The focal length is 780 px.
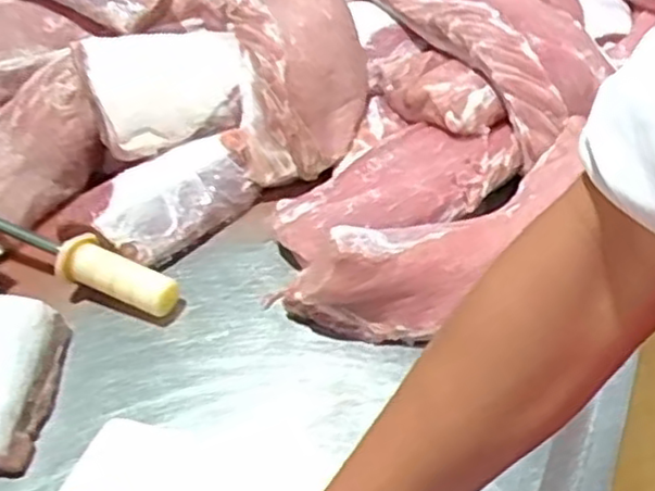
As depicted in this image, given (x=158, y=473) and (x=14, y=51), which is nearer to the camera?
(x=158, y=473)

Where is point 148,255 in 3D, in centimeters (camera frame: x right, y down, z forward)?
(-16.5, 1.1, 75.5)

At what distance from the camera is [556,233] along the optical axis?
339mm

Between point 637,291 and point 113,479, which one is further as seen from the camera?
point 113,479

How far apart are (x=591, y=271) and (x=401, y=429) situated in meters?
0.116

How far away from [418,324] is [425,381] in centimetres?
30.1

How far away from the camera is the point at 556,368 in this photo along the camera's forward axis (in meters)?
0.345

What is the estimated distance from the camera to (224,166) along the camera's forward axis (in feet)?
2.619

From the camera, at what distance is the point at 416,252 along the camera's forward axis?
0.654 m

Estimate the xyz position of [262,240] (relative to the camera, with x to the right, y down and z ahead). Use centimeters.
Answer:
(-6.3, -0.4, 79.1)

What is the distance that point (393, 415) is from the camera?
37.4 centimetres

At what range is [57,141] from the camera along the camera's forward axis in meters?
0.830

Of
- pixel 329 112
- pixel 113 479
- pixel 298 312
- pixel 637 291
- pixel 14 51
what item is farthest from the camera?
pixel 14 51

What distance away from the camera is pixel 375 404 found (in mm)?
650

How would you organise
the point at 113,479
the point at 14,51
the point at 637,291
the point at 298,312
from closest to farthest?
the point at 637,291
the point at 113,479
the point at 298,312
the point at 14,51

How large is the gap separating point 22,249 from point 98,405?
20.2 cm

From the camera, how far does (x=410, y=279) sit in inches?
25.63

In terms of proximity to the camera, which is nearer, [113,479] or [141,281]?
[113,479]

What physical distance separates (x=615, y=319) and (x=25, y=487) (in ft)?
1.543

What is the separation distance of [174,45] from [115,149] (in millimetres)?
150

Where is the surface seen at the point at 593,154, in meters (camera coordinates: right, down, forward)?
(0.109, -0.037, 0.315)

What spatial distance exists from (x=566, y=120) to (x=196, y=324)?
1.339 feet

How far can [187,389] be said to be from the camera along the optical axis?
0.661 meters
